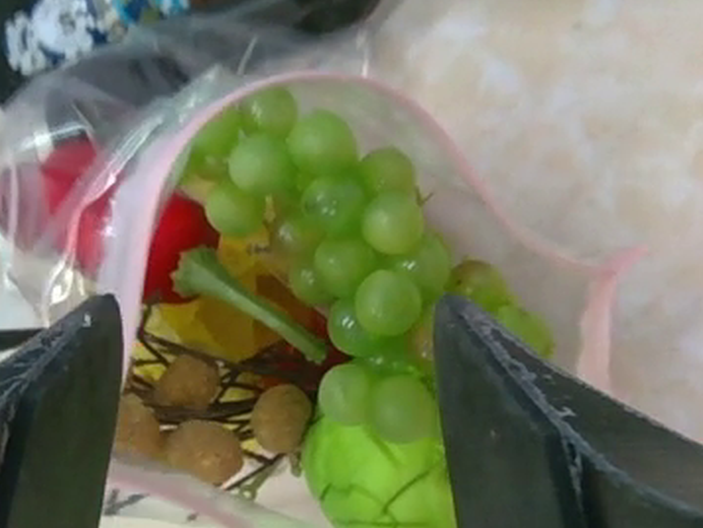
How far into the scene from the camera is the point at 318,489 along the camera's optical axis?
0.898ft

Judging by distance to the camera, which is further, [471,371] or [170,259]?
[170,259]

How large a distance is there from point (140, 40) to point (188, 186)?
15.1 centimetres

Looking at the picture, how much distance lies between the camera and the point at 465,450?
12.5cm

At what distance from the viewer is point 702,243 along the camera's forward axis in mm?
347

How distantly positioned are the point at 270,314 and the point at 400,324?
4.3 centimetres

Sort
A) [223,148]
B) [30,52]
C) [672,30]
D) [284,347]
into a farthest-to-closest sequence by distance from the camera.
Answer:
[30,52] → [672,30] → [284,347] → [223,148]

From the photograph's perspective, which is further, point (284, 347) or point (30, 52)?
point (30, 52)

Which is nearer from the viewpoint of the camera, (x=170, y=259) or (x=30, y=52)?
(x=170, y=259)

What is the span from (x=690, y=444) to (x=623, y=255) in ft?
0.88

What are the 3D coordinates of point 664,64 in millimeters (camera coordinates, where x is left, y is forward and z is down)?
(-134, 369, -87)

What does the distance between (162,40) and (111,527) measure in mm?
226

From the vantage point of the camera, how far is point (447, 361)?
0.453ft

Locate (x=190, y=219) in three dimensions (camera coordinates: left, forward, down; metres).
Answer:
(0.052, 0.268, -0.014)

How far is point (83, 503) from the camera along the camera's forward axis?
11.9 centimetres

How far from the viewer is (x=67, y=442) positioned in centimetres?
10.9

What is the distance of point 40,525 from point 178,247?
17.4cm

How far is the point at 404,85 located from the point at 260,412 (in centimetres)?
19.2

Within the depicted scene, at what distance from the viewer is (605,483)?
0.243ft

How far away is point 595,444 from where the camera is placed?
8.5cm

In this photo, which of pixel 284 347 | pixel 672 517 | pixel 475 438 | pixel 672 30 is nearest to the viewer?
pixel 672 517

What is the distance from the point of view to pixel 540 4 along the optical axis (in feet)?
1.29

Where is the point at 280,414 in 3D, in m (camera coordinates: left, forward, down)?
(0.023, 0.279, 0.048)
